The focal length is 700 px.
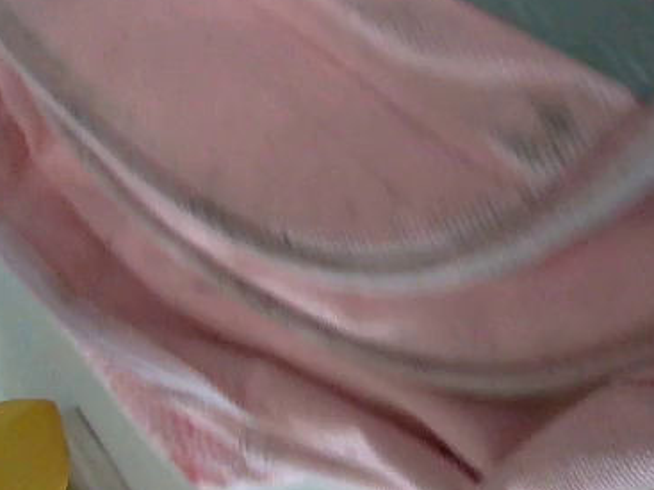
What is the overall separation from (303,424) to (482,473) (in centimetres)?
3.5

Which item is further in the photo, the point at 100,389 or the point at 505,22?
the point at 100,389

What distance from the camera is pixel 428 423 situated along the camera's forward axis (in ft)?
0.392

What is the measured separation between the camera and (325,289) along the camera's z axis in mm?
119

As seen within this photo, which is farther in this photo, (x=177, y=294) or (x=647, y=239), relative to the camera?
(x=177, y=294)

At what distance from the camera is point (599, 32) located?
0.268 feet

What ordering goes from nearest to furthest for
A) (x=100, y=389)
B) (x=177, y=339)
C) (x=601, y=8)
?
1. (x=601, y=8)
2. (x=177, y=339)
3. (x=100, y=389)

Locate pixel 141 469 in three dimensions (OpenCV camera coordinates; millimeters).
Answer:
(-83, 101, 333)

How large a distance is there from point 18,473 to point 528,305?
71 mm

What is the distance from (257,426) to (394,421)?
29 mm

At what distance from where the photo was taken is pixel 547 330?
10.3 cm

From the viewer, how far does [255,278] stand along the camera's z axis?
0.420 ft

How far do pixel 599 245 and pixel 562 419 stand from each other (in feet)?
0.087

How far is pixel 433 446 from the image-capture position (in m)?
0.121

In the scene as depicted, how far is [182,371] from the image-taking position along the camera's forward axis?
14.7 centimetres

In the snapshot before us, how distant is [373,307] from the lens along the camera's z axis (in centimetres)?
11.7

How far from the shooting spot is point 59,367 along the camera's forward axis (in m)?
0.371

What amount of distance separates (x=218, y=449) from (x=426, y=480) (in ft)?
0.181

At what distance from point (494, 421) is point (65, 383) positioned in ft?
0.999

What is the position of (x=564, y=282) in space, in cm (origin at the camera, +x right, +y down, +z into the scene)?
(3.4, 0.5, 10.0)

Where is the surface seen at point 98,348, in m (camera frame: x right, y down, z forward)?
(-0.051, 0.023, 0.163)

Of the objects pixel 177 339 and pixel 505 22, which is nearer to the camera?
pixel 505 22

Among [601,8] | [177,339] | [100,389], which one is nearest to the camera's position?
[601,8]
